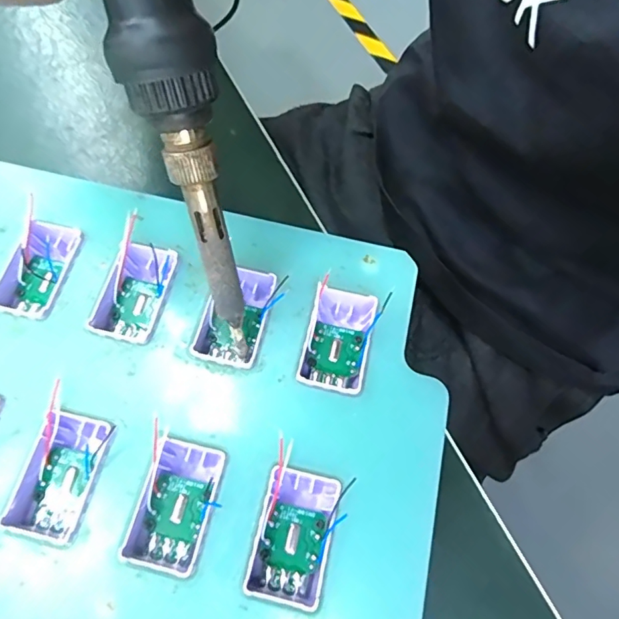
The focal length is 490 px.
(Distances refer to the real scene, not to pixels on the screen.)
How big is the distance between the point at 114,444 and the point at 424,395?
88 mm

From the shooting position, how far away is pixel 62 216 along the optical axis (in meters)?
0.162

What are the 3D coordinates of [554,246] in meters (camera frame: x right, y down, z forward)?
(0.158, -0.041, 0.318)

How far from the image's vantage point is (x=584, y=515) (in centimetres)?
120.0

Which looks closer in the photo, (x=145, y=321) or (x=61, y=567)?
(x=61, y=567)

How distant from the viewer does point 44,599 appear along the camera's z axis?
12.0cm

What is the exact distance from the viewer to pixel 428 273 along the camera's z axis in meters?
0.357

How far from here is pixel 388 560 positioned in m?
0.127

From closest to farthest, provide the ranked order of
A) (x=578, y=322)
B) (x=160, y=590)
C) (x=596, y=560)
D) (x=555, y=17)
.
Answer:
1. (x=160, y=590)
2. (x=555, y=17)
3. (x=578, y=322)
4. (x=596, y=560)

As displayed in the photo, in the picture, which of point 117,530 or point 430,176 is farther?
point 430,176

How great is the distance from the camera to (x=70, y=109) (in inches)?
10.16

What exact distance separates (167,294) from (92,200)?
0.044 m

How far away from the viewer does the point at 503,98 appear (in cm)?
25.6

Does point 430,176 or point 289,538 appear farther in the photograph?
point 430,176

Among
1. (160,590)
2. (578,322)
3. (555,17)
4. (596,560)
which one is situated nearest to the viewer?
(160,590)

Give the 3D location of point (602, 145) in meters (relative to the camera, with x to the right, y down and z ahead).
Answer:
(0.135, -0.076, 0.228)

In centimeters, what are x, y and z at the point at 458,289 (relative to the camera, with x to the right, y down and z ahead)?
(10.5, -1.4, 35.0)

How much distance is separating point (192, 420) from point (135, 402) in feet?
0.056

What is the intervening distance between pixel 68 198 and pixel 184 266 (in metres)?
0.047

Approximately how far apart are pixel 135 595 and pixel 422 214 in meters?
0.303

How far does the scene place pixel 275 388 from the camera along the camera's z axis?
14.3 centimetres

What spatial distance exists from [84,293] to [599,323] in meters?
0.308

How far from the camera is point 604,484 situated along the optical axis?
48.53 inches
